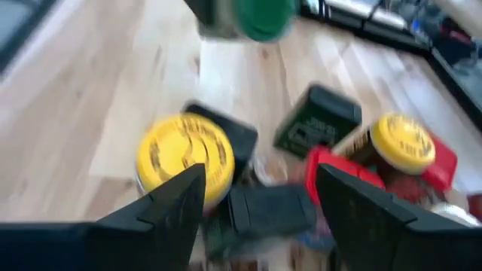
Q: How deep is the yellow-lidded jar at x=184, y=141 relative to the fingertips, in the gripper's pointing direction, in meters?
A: 0.020 m
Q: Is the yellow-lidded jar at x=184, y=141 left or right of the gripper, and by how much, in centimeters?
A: Left by 3.9 cm
